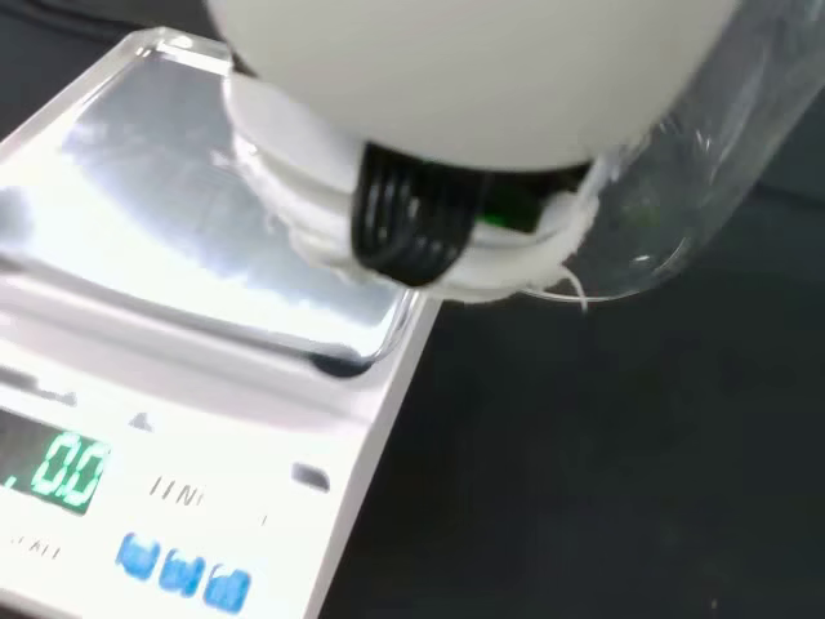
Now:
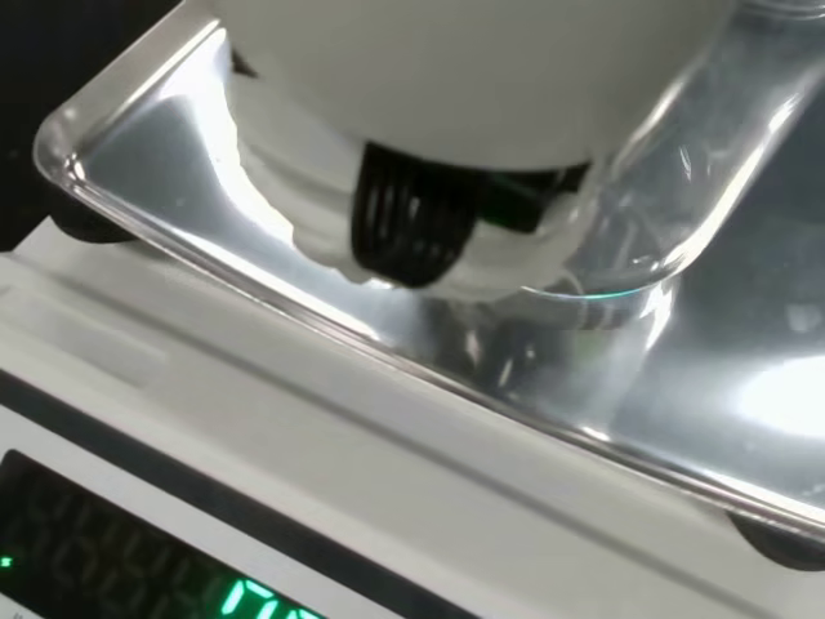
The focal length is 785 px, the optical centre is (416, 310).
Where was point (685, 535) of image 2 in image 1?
[285, 372]
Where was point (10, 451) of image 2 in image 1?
out of view
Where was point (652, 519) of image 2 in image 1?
[269, 367]
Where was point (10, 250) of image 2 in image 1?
out of view
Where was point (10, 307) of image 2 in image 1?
out of view
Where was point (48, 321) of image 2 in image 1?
out of view
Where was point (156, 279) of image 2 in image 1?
out of view
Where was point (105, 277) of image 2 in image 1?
out of view
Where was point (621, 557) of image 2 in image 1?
[250, 384]
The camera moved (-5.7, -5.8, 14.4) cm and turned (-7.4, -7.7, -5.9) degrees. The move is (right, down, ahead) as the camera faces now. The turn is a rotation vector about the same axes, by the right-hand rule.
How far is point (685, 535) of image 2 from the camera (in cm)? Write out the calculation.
In image 1: (285, 372)
Lens distortion: small
Without the rotation = (285, 372) rotated by (7.4, 7.7, 5.9) degrees = (391, 262)
Parallax in x = 391 - 685 = -294 px
Pixels from centre = 391 - 416 = -25 px
Depth = (focal length * move right - pixels from centre * move ahead) / parallax = (785 * (-5.7) - (-25) * 14.4) / (-294) = (-4474.5 - (-360)) / (-294) = -4114.5 / (-294) = 14.0 cm
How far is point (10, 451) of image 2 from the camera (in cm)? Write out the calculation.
In image 1: out of view, so can't triangulate
Estimated depth ≈ 14.5 cm
